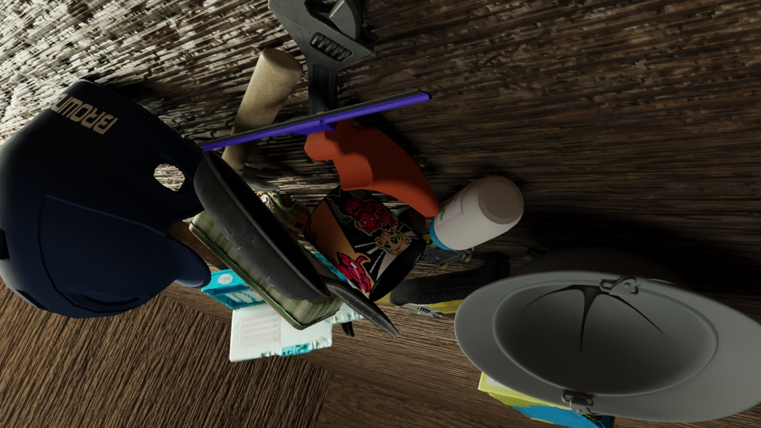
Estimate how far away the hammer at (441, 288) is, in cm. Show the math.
Opposite edges: (387, 303), (509, 265)
Real size across the line of sight ≈ 17.3 cm
Size in pixels = √((509 − 387)² + (303 − 265)²) = 128 px
Focal length ≈ 610 px
Distance from the camera = focal length × real size / size in pixels = 610 × 17.3 / 128 = 82.4 cm
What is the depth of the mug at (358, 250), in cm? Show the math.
Opposite edges: (319, 202), (406, 275)
Real size across the line of sight ≈ 12.0 cm
Size in pixels = √((406 − 319)² + (275 − 202)²) = 114 px
Distance from the camera = focal length × real size / size in pixels = 610 × 12.0 / 114 = 64.2 cm
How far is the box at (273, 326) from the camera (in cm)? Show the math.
Opposite edges: (211, 273), (363, 318)
Real size across the line of sight ≈ 22.8 cm
Size in pixels = √((363 − 211)² + (318 − 273)²) = 159 px
Distance from the camera = focal length × real size / size in pixels = 610 × 22.8 / 159 = 87.5 cm
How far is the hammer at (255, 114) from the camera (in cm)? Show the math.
Opposite edges: (283, 50), (253, 189)
Real size across the line of sight ≈ 13.4 cm
Size in pixels = √((283 − 253)² + (189 − 50)²) = 142 px
Distance from the camera = focal length × real size / size in pixels = 610 × 13.4 / 142 = 57.6 cm
